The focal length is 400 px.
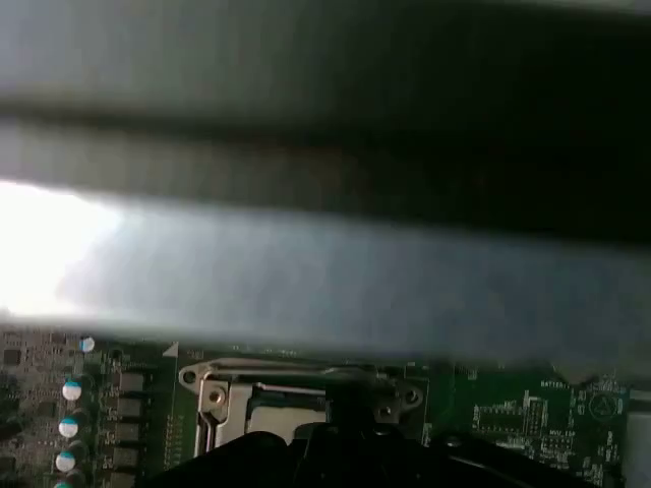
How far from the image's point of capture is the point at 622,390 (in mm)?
178

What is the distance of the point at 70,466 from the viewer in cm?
16.3

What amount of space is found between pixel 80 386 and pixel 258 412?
74mm

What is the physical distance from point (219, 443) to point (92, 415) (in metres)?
0.06

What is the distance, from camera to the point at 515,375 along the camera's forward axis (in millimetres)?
175

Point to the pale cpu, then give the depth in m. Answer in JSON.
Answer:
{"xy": [290, 412], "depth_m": 0.165}

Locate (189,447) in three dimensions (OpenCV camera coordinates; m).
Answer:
(-0.058, 0.086, 0.172)

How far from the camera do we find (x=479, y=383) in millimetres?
176

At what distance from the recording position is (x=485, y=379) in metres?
0.18

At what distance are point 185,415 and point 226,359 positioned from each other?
0.099 ft

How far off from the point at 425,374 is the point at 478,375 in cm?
2.4

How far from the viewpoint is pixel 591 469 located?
178mm

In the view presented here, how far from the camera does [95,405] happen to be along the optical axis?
17.1cm

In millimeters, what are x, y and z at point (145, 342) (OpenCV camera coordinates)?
(-77, 40, 172)

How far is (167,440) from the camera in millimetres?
172
